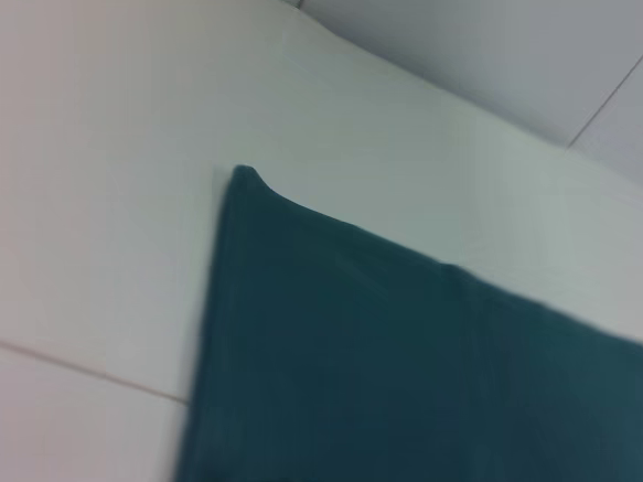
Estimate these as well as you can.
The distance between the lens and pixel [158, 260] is 14.3 in.
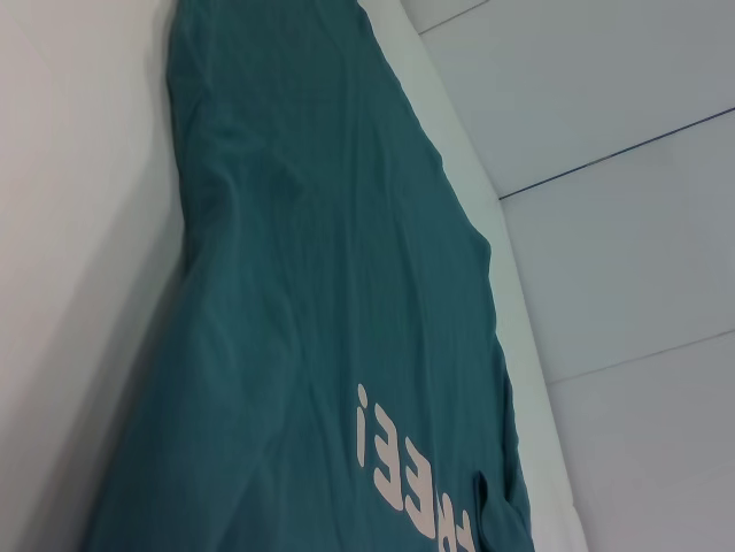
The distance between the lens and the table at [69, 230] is 8.4 in.
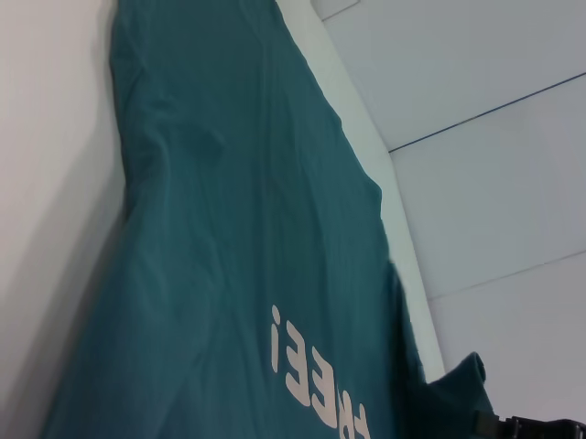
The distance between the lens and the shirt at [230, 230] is 13.8 in.
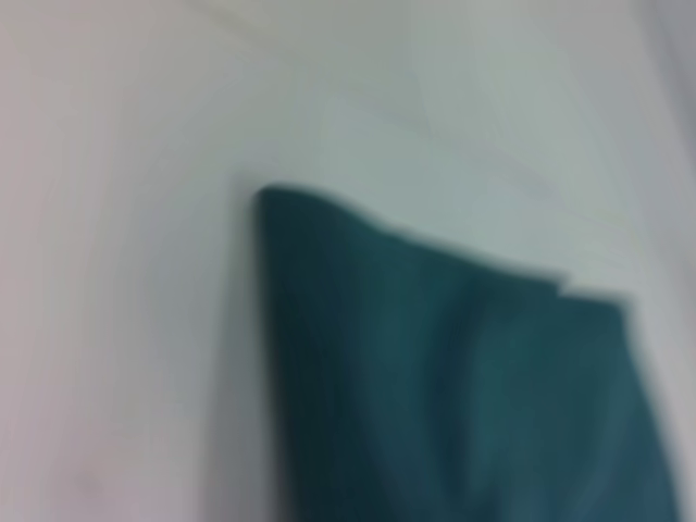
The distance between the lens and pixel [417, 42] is 20.8 in.
